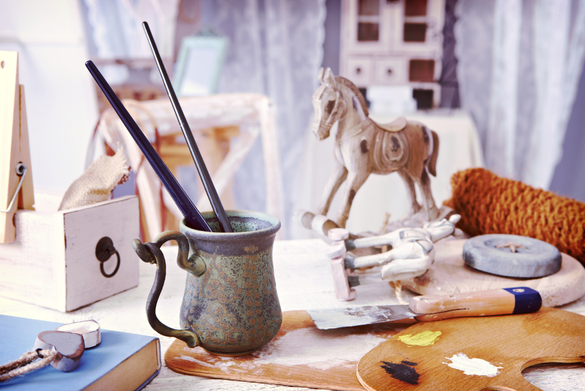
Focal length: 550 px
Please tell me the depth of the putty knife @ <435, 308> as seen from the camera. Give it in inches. 18.6
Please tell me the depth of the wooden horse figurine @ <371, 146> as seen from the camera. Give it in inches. 23.4
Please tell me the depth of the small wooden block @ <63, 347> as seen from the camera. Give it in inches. 14.6
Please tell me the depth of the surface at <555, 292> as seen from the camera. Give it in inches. 20.2
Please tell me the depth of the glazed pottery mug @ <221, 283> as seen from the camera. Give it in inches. 16.1
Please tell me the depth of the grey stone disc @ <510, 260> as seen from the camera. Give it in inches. 20.8
